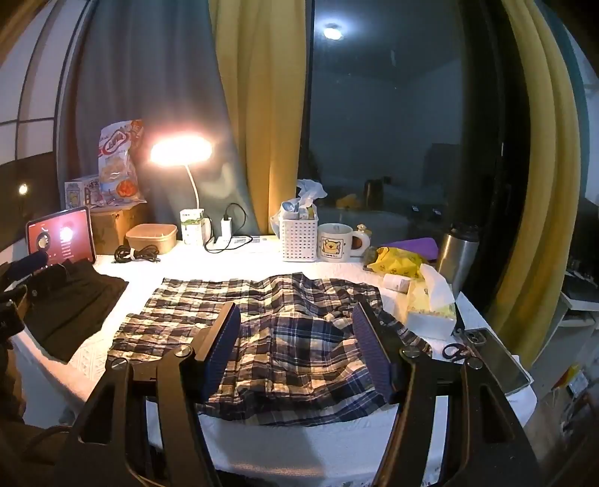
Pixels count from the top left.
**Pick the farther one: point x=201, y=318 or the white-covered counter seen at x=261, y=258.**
The white-covered counter seen at x=261, y=258

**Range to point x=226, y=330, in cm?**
~9.4 centimeters

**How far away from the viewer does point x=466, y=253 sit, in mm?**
~360 millimeters

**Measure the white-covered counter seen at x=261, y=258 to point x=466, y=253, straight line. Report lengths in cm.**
~48.4 centimeters

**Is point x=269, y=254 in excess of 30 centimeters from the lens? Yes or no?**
Yes

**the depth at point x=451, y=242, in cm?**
~37.6 centimeters

